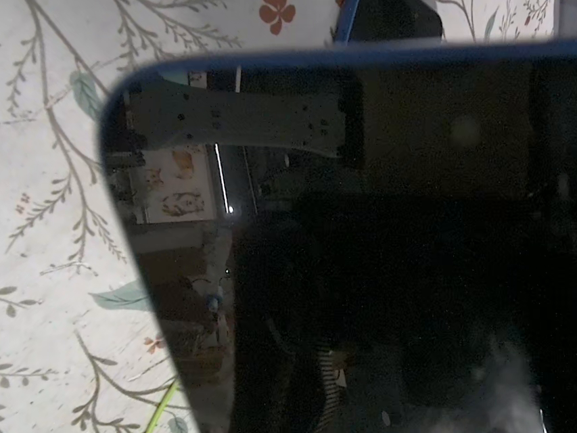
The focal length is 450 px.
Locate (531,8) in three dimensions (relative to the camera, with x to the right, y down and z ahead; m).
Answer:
(0.187, -0.151, 0.335)

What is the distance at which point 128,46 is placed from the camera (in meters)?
0.18

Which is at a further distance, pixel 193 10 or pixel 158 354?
pixel 158 354

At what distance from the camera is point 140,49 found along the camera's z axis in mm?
185

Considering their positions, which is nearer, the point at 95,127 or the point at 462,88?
the point at 462,88

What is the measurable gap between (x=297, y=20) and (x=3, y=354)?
166mm

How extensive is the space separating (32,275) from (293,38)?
13.3 cm

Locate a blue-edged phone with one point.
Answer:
(404, 297)

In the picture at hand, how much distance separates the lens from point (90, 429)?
225mm

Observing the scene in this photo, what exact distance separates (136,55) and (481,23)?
224 mm

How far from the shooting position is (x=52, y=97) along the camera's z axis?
17.6 centimetres

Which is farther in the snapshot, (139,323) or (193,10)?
(139,323)

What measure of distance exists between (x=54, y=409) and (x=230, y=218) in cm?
18.3

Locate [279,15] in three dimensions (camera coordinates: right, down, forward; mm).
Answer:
(0, -77, 211)

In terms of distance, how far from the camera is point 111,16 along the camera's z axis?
0.582 ft

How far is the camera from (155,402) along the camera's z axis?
24.3 centimetres

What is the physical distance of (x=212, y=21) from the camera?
0.20 m

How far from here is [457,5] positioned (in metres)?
0.28
